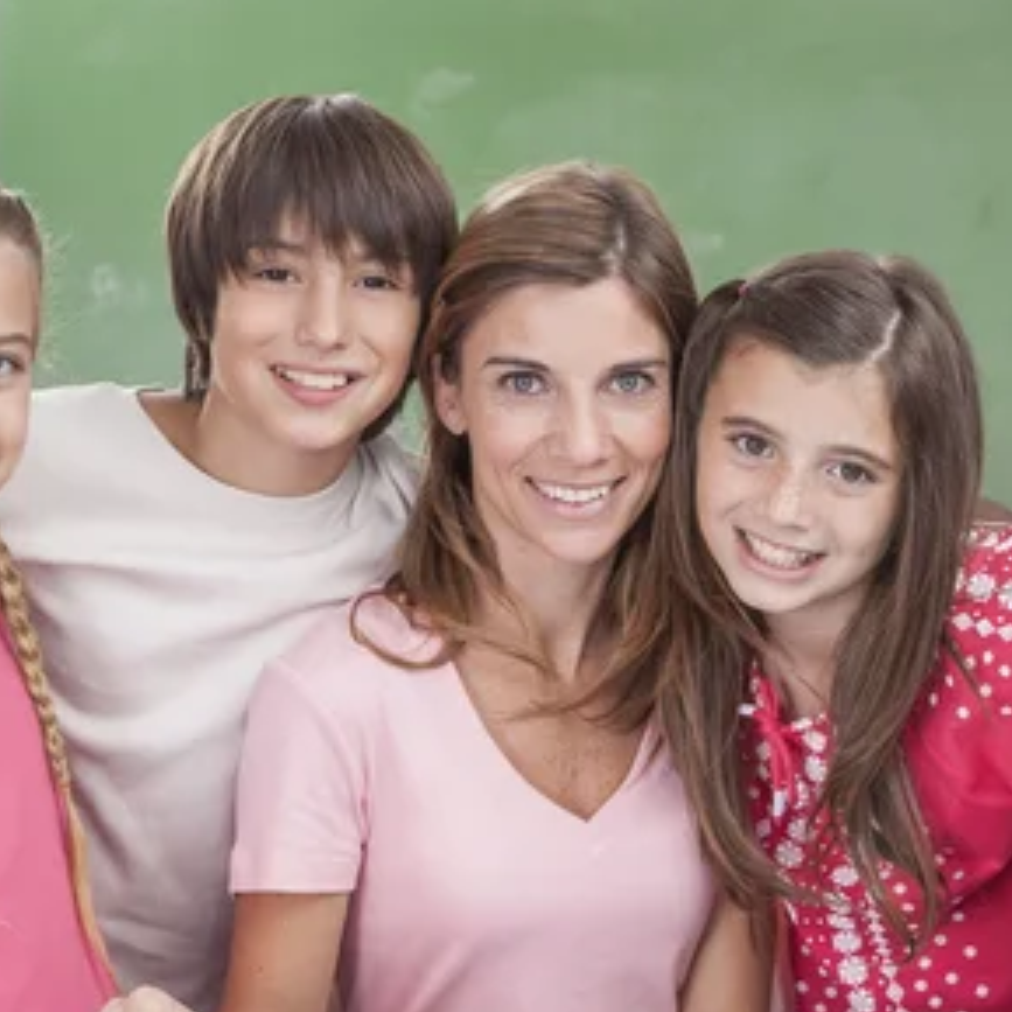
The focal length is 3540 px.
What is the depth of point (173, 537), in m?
2.044
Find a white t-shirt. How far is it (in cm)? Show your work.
Location: (173, 649)
Edges: (131, 390), (159, 985)
Size in pixels = √((159 - 131)² + (985 - 390)²) = 596 px
True size ≈ 34.4 cm
Depth = focal length × true size / size in pixels = 3540 × 34.4 / 596 = 204.3 cm
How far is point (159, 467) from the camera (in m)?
2.066
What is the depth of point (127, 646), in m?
2.035
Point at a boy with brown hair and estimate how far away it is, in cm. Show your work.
Location: (225, 495)
Edges: (120, 971), (337, 96)
Size in pixels = √((337 - 120)² + (971 - 96)²) = 902 px
True size ≈ 52.0 cm
Depth = focal length × true size / size in pixels = 3540 × 52.0 / 902 = 204.1 cm
